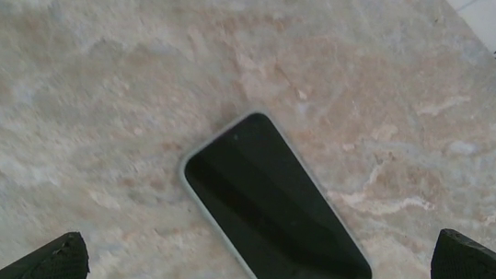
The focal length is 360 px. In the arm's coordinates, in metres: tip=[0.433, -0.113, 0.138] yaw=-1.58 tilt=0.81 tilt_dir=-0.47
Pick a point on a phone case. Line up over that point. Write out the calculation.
Phone case: pixel (236, 121)
Going straight down, the gripper lands at: (164, 229)
Error right in the picture ≈ 0.040 m
Error up in the picture ≈ 0.067 m
Picture right, in the arm's axes = (cos(yaw), sin(yaw)) = (cos(-1.58), sin(-1.58)) = (-0.009, -1.000)
Picture up, in the arm's axes = (-sin(yaw), cos(yaw)) = (1.000, -0.009)
Move = error right × picture right + error up × picture up = 0.040 × (-0.009, -1.000) + 0.067 × (1.000, -0.009) = (0.067, -0.041) m
New position = tip + move = (0.433, -0.113) + (0.067, -0.041) = (0.500, -0.154) m
Length of the move = √(0.067² + (-0.041)²) = 0.079 m
Lined up to begin with (within 0.02 m)? 0.079 ≥ 0.02, so no
